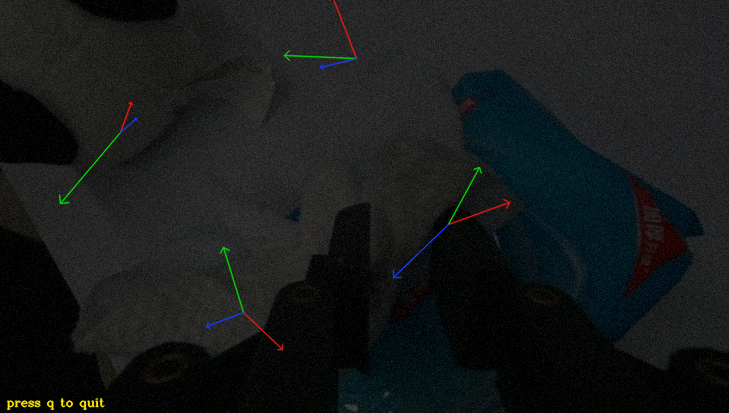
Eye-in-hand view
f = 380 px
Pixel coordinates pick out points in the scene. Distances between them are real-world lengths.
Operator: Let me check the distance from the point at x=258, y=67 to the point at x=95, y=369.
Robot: 30.7 centimeters.
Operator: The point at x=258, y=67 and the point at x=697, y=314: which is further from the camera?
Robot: The point at x=258, y=67.
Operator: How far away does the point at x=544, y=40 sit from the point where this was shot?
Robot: 23.5 centimeters.
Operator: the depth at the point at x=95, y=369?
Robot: 33.5 centimeters.
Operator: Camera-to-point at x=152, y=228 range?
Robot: 24.0 centimeters.
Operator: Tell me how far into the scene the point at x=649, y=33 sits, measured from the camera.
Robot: 22.5 centimeters.
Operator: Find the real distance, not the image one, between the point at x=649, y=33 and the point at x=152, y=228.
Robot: 33.1 centimeters.
